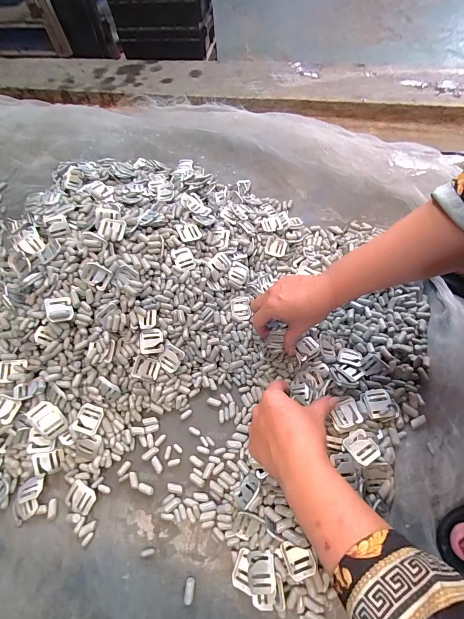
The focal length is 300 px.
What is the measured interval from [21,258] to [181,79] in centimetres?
89.0

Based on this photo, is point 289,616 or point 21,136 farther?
point 21,136

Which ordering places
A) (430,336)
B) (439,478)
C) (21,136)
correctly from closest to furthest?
(439,478) < (430,336) < (21,136)

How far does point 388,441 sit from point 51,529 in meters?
0.419

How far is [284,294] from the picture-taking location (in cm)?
37.5

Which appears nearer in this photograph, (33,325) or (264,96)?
(33,325)

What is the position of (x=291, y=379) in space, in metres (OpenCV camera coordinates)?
(0.083, 0.097, 0.412)

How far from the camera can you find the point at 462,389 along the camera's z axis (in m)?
0.370

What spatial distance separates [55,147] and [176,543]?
765 millimetres

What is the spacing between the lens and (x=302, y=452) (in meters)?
0.265

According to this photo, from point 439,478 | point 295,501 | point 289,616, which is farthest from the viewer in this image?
point 439,478

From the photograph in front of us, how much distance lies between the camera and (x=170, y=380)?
41.6cm

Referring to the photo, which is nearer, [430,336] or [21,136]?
[430,336]

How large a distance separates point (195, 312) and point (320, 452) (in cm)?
25.2

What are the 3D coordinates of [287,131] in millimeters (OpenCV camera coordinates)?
(108, -350, 583)

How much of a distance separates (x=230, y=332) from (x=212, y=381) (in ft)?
0.251

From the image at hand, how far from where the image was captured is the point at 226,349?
1.430 ft

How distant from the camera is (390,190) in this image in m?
0.560

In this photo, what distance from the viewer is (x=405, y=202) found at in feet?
1.827

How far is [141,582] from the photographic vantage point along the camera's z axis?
12.67 inches

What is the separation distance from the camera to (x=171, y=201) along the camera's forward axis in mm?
505

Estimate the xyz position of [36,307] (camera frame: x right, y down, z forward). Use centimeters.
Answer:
(-25.6, -0.3, 38.9)

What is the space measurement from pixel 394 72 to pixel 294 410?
1.168 m
